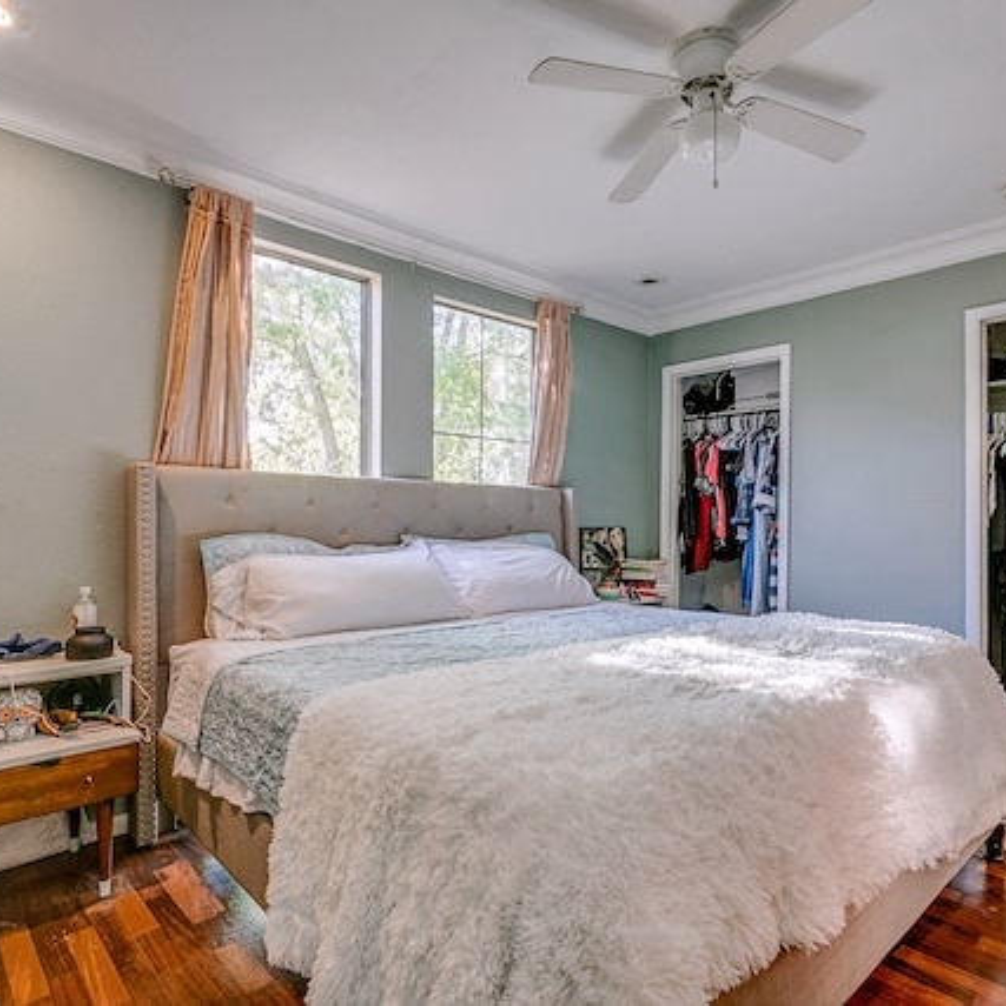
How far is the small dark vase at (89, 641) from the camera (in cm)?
212.5
